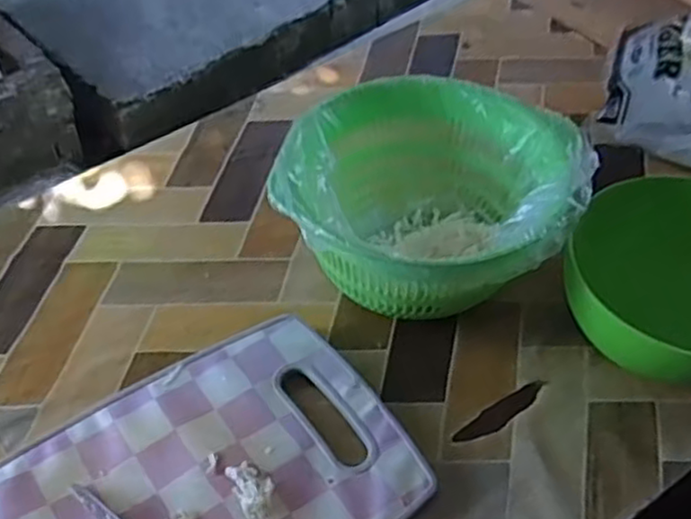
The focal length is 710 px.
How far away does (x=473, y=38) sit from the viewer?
93.0 cm

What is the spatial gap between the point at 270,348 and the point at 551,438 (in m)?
0.23

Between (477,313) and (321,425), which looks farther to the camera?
(477,313)

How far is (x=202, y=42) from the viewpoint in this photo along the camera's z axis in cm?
255.7

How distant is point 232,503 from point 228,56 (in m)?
2.29

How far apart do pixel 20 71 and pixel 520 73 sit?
5.639ft

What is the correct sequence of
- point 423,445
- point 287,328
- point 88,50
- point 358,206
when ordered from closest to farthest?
point 423,445 < point 287,328 < point 358,206 < point 88,50

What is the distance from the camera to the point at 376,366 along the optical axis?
60.0cm

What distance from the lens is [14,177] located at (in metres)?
2.22

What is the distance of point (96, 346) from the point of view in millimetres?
601

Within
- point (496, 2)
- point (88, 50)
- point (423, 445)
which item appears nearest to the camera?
point (423, 445)

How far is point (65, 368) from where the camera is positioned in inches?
22.99

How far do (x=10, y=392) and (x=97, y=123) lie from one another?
2.04m

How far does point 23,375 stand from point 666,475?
519 mm

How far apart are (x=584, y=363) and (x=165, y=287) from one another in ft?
1.22

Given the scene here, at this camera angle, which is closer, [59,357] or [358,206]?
[59,357]

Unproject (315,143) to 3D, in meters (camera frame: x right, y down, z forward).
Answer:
(-0.026, -0.088, 0.590)

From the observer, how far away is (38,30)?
249.4 cm

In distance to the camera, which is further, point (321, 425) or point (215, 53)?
point (215, 53)

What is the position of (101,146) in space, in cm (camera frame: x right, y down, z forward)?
(-84.0, -37.5, 246.5)

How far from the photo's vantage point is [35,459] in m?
0.51

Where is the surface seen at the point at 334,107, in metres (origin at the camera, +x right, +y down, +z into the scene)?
(-0.012, -0.124, 0.634)

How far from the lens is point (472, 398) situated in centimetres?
57.5
